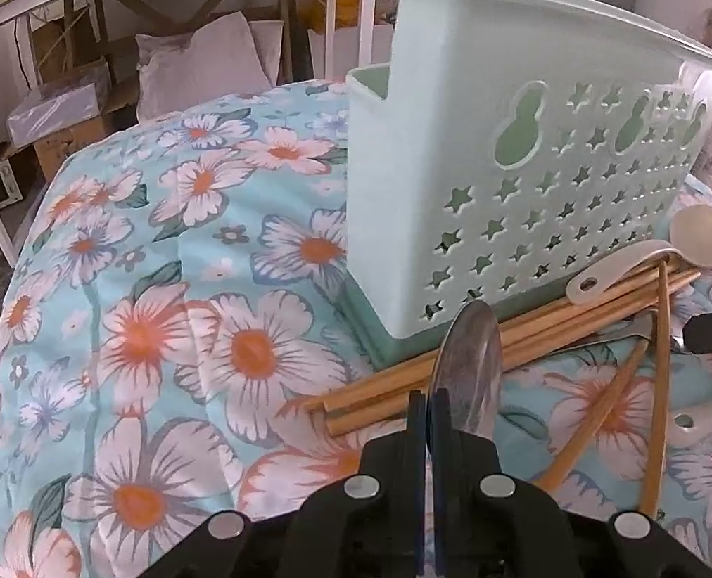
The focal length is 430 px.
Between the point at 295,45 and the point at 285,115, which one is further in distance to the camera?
the point at 295,45

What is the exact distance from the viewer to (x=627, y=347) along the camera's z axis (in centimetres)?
17.2

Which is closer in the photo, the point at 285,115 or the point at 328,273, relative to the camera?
the point at 328,273

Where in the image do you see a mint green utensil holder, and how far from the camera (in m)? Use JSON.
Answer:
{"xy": [516, 145], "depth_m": 0.114}

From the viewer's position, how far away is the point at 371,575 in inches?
2.55

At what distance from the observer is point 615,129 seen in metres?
0.12

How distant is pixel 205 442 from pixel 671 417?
18.9 cm

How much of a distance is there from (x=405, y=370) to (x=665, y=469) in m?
0.11

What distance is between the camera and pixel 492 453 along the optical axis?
0.09 metres

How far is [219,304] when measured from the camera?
0.588ft

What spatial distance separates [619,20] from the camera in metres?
0.09

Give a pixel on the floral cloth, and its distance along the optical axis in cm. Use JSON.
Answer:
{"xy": [179, 307], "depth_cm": 18.0}

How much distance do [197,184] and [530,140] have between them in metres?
0.20

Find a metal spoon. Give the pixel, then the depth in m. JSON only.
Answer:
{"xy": [469, 362], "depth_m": 0.130}

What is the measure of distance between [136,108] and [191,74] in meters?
0.23

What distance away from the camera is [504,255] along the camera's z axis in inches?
5.94

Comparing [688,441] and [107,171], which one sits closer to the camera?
[688,441]

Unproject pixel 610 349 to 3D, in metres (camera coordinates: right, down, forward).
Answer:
(0.116, 0.028, 0.172)

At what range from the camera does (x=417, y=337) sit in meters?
0.16

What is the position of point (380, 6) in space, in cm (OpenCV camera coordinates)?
(6.1, -135.0, 175.1)
